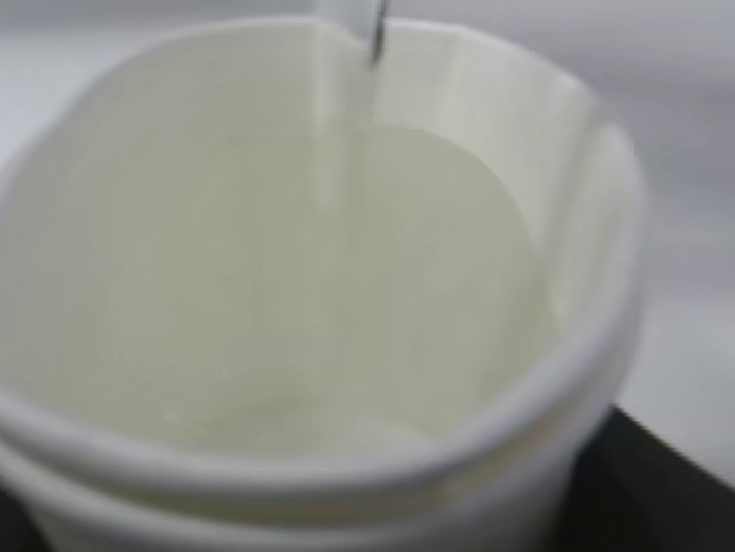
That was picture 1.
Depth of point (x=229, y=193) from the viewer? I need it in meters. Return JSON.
{"answer_m": 0.114}

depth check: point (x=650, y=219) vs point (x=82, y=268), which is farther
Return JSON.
{"answer": "point (x=650, y=219)"}

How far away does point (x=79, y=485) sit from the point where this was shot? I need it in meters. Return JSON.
{"answer_m": 0.083}

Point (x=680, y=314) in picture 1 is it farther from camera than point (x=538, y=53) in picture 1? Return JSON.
{"answer": false}

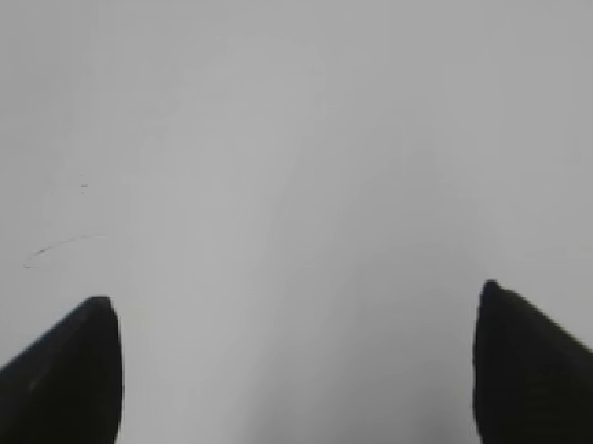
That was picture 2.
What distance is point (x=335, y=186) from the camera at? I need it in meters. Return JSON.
{"answer_m": 0.394}

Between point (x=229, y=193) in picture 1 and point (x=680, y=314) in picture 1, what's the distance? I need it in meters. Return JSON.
{"answer_m": 0.178}

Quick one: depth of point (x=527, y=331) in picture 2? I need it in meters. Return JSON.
{"answer_m": 0.101}

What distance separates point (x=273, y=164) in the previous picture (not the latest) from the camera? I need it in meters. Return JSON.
{"answer_m": 0.116}

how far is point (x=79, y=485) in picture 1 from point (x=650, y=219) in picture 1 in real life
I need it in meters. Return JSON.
{"answer_m": 0.234}

